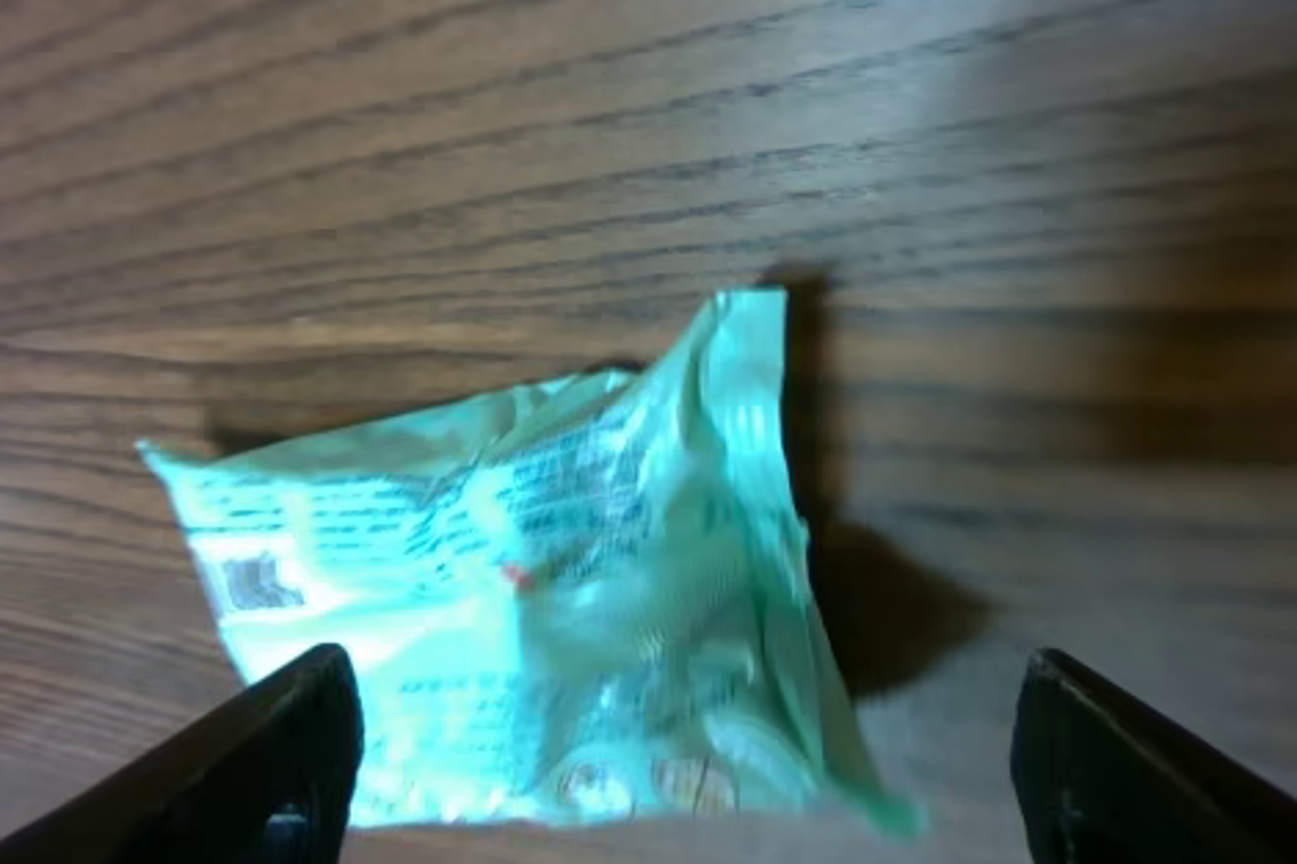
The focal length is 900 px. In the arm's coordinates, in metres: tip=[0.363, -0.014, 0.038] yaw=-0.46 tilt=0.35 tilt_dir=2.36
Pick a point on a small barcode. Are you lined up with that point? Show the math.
Small barcode: pixel (252, 589)
Going straight down, the gripper lands at: (752, 564)
Error right in the picture ≈ -0.083 m
Error up in the picture ≈ -0.019 m
Picture right, in the arm's axes = (cos(yaw), sin(yaw)) = (cos(-0.46), sin(-0.46)) = (0.896, -0.444)
Picture up, in the arm's axes = (-sin(yaw), cos(yaw)) = (0.444, 0.896)
Move = error right × picture right + error up × picture up = -0.083 × (0.896, -0.444) + (-0.019) × (0.444, 0.896) = (-0.083, 0.020) m
New position = tip + move = (0.363, -0.014) + (-0.083, 0.020) = (0.280, 0.006) m
Distance to move = √((-0.083)² + 0.020²) = 0.085 m
Lined up (within 0.02 m)? 0.085 ≥ 0.02, so no
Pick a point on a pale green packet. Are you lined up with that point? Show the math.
Pale green packet: pixel (533, 539)
Going straight down, the gripper lands at: (752, 564)
Error right in the picture ≈ -0.030 m
Error up in the picture ≈ 0.000 m
Picture right, in the arm's axes = (cos(yaw), sin(yaw)) = (cos(-0.46), sin(-0.46)) = (0.896, -0.444)
Picture up, in the arm's axes = (-sin(yaw), cos(yaw)) = (0.444, 0.896)
Move = error right × picture right + error up × picture up = -0.030 × (0.896, -0.444) + 0.000 × (0.444, 0.896) = (-0.027, 0.013) m
New position = tip + move = (0.363, -0.014) + (-0.027, 0.013) = (0.336, -0.001) m
Distance to move = √((-0.027)² + 0.013²) = 0.030 m
Lined up (within 0.02 m)? 0.030 ≥ 0.02, so no
